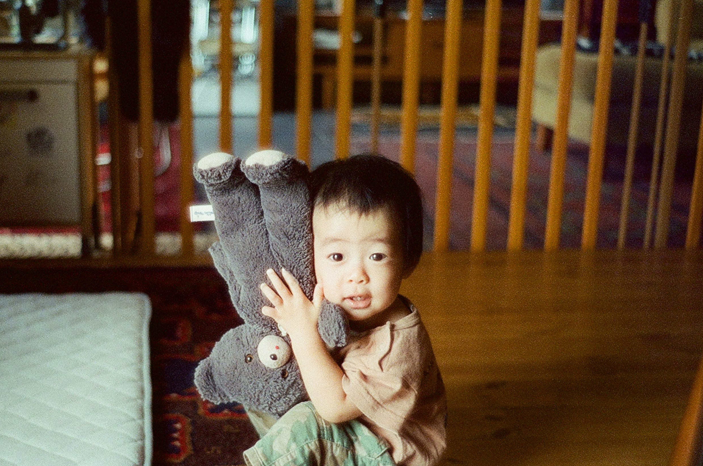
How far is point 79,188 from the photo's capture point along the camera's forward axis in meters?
2.28

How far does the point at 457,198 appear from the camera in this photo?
334 cm

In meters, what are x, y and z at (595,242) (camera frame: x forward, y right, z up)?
(2.77, 0.74, -0.03)

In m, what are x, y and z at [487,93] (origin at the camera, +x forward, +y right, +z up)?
(2.56, 0.38, 0.39)

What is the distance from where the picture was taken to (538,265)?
2.51 m

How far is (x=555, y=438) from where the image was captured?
1.51 m

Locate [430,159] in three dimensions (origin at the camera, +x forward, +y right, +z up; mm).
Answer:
(3976, 346, 322)

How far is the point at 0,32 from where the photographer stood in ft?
8.61

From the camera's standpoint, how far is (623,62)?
11.8ft

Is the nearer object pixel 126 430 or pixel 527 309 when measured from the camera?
pixel 126 430

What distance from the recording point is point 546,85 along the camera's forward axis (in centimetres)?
398

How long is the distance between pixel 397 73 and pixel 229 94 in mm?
3387

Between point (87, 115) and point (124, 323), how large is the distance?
683mm

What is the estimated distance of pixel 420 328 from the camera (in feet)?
3.72

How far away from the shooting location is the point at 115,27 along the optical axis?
7.61 ft

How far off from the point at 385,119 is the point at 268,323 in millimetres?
3943

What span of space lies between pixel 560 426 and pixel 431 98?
449 cm

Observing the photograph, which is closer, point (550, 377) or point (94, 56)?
point (550, 377)

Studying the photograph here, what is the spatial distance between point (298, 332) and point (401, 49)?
4.79 metres

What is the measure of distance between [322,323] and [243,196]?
20cm

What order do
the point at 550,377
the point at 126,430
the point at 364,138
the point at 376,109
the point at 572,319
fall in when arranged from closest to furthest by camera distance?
the point at 126,430, the point at 550,377, the point at 572,319, the point at 376,109, the point at 364,138

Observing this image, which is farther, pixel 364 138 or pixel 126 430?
pixel 364 138

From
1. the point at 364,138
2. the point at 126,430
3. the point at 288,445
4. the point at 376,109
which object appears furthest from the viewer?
the point at 364,138
